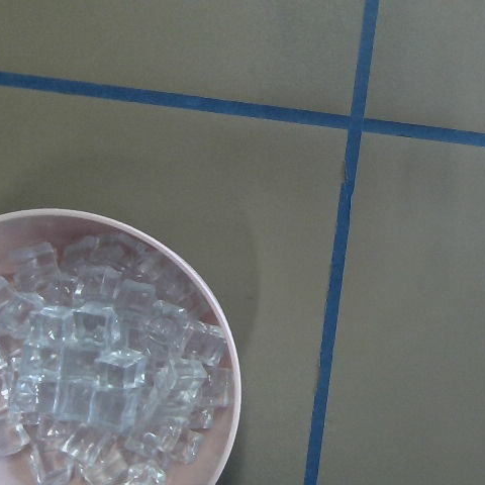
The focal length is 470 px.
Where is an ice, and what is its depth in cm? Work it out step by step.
Pixel: (205, 346)
Opposite edges: (201, 360), (211, 324)
Size in the image = sqrt((211 - 201)^2 + (360 - 324)^2) = 37 px
True size: about 2.2 cm
Distance = focal length * true size / size in the image = 470 * 2.2 / 37 = 27.9 cm
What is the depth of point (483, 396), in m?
0.36
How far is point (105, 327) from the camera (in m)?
0.29
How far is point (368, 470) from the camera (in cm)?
36.1
